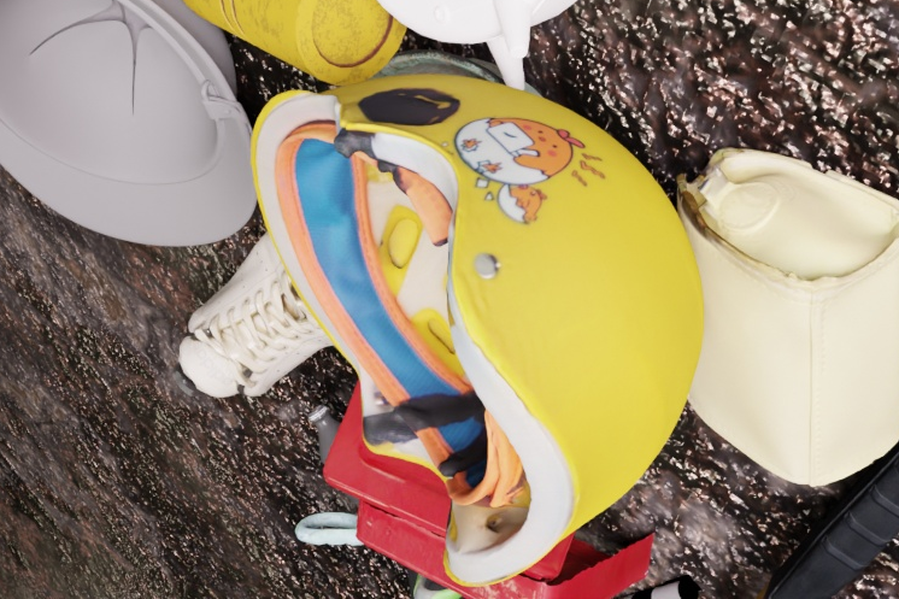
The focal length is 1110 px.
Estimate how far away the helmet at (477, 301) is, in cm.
50.2
